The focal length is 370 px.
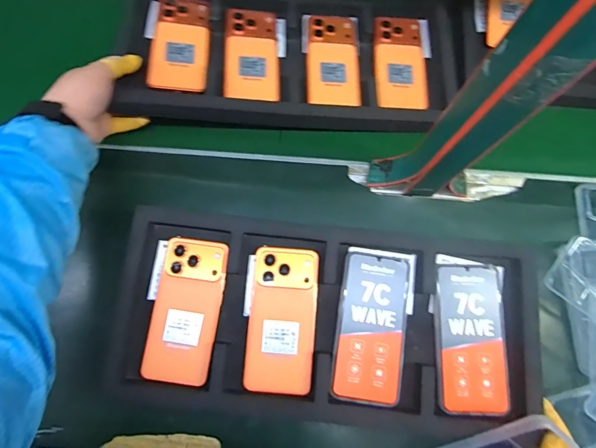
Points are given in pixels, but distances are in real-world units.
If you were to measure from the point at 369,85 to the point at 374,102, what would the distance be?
0.034m

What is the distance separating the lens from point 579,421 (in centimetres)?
47.4

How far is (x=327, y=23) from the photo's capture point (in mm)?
560

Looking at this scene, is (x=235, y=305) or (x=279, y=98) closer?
(x=235, y=305)

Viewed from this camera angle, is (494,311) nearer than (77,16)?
Yes

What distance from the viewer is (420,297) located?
0.451 m

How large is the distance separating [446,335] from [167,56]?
1.671 ft

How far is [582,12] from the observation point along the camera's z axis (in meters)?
0.196

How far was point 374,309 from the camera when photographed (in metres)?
0.435

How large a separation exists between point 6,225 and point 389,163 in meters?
0.441

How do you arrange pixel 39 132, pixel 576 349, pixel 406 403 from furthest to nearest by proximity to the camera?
pixel 576 349 > pixel 406 403 > pixel 39 132

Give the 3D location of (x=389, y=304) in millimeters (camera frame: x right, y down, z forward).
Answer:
(109, 95, 436)

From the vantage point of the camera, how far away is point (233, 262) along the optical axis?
441 mm

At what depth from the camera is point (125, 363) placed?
1.420ft

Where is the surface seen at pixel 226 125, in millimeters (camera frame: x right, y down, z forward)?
(-102, -141, 520)

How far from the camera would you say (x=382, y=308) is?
43.5 centimetres

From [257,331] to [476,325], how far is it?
25.8 centimetres

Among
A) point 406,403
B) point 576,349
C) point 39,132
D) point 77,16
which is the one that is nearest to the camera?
point 39,132

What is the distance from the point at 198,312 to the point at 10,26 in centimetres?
70.8

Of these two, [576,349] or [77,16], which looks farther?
[77,16]

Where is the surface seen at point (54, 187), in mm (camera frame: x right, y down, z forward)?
(-253, -38, 379)

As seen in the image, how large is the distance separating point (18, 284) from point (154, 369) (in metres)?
0.168

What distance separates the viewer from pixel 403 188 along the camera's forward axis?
0.504 m
